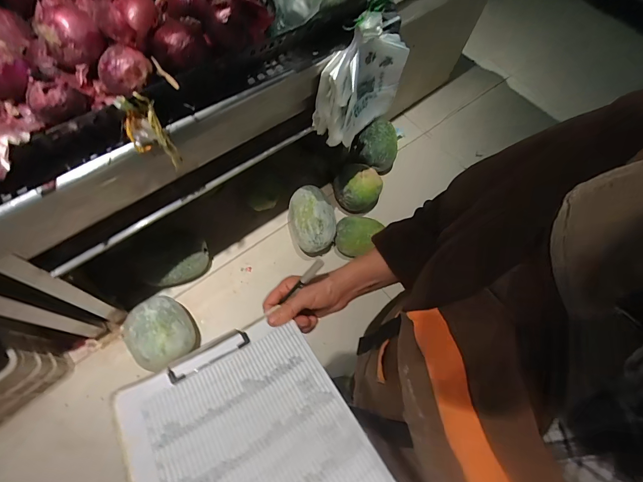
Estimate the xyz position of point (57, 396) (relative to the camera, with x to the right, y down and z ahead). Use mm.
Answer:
(-966, 566, 1212)

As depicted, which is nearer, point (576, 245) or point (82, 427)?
point (576, 245)

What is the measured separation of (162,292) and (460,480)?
1343 mm

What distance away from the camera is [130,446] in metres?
0.341

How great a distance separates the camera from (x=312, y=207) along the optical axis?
143.4 centimetres

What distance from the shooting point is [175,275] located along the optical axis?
4.369ft

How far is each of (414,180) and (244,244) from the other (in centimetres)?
120.5

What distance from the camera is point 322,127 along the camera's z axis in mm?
1088

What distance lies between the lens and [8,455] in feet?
3.786

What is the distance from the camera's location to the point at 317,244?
4.655 feet

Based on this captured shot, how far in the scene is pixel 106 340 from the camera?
4.368ft

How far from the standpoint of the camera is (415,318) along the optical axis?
326mm

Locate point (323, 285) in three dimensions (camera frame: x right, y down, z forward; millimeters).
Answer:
(2, 59, 448)

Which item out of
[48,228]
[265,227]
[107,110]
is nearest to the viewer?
[107,110]

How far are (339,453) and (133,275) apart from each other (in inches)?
47.22

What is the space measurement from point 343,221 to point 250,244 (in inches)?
18.01

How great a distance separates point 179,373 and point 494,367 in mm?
333

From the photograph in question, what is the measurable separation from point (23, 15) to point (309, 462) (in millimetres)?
919

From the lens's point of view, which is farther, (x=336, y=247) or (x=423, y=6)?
(x=336, y=247)

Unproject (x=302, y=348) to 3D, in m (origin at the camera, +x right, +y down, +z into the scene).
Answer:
(-0.024, 0.132, 0.416)

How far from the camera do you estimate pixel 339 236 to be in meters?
1.477

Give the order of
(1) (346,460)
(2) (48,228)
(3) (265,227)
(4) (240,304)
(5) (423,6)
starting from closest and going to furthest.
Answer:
1. (1) (346,460)
2. (2) (48,228)
3. (5) (423,6)
4. (4) (240,304)
5. (3) (265,227)
